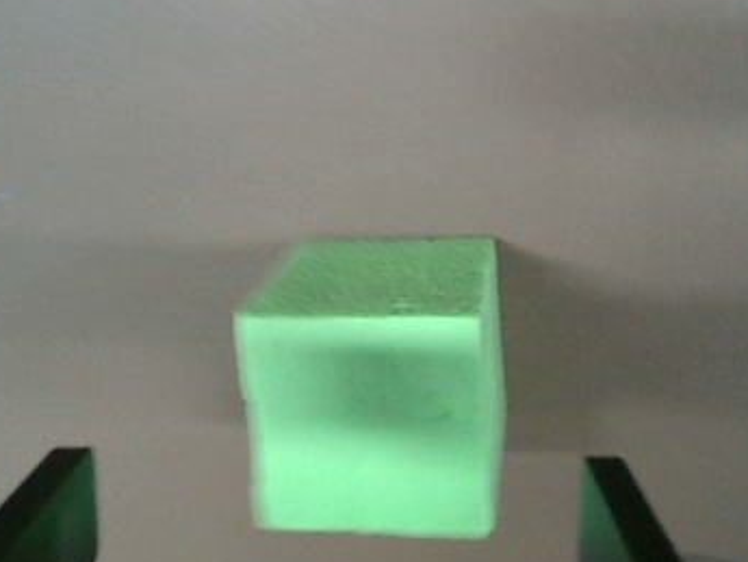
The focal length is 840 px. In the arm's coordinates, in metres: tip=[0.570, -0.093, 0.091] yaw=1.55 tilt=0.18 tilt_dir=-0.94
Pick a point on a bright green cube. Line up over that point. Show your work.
Bright green cube: pixel (369, 341)
Spot straight below the gripper: (374, 406)
Offset right in the picture ≈ -0.001 m
Offset up in the picture ≈ 0.017 m
Picture right, in the arm's axes = (cos(yaw), sin(yaw)) = (cos(1.55), sin(1.55)) = (0.021, 1.000)
Picture up, in the arm's axes = (-sin(yaw), cos(yaw)) = (-1.000, 0.021)
Move = offset right × picture right + offset up × picture up = -0.001 × (0.021, 1.000) + 0.017 × (-1.000, 0.021) = (-0.017, -0.001) m
Target = tip + move = (0.570, -0.093) + (-0.017, -0.001) = (0.553, -0.094) m
Distance to move = √((-0.017)² + (-0.001)²) = 0.017 m
Lined up already (within 0.02 m)? 0.017 < 0.02, so yes
